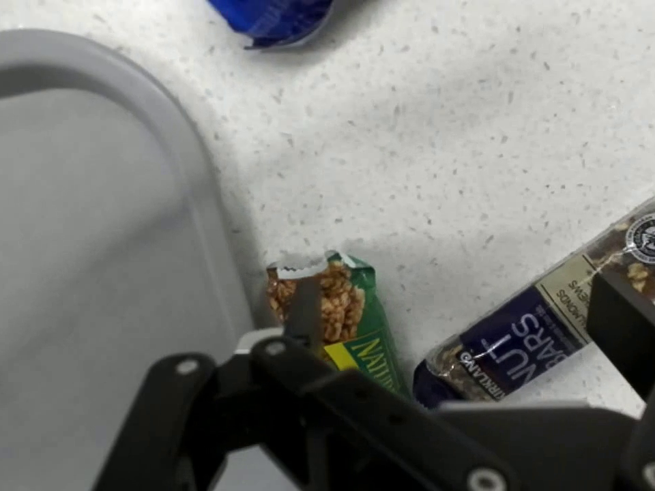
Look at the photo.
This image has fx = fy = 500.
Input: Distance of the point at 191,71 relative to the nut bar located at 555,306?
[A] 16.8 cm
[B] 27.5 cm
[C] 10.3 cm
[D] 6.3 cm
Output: A
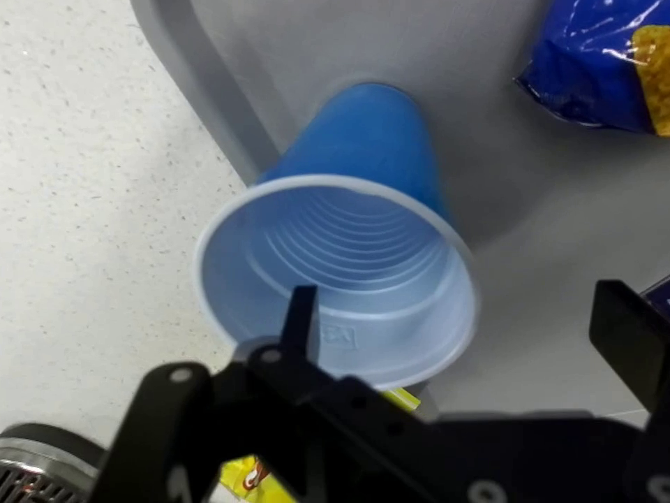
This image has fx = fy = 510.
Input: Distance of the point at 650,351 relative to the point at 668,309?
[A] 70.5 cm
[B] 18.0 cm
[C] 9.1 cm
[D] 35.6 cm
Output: B
